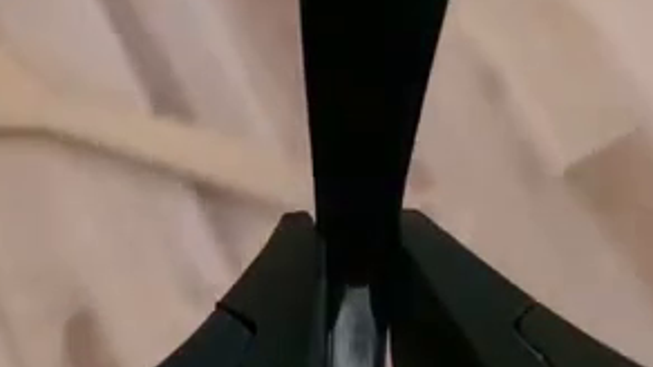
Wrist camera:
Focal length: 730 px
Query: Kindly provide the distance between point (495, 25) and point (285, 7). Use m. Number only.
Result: 0.090
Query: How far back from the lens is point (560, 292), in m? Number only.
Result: 0.280
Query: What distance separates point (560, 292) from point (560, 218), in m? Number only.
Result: 0.028
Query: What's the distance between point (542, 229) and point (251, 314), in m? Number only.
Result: 0.230
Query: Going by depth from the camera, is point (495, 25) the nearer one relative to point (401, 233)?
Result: No.
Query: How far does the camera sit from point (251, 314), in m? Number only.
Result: 0.074
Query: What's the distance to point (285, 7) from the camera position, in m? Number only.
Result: 0.312
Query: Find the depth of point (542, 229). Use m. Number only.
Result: 0.285
